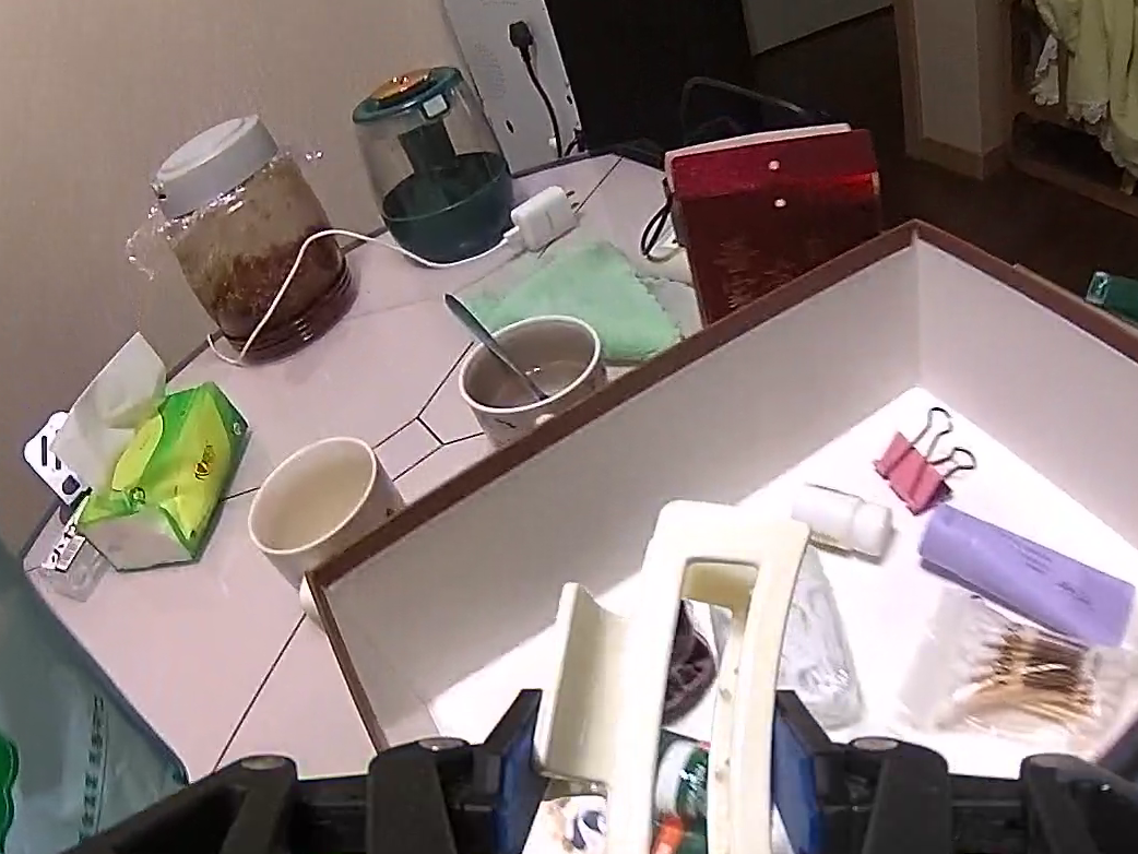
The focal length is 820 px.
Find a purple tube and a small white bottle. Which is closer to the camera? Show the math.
Purple tube: at (1027, 569), depth ~ 35.4 cm
Small white bottle: at (841, 520), depth ~ 39.3 cm
Compare the depths: 35.4 < 39.3
Closer to the camera: purple tube
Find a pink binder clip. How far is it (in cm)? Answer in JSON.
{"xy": [917, 471], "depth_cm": 41.2}
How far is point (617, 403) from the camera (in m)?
0.354
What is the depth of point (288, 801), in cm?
8.2
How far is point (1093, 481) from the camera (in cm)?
37.4
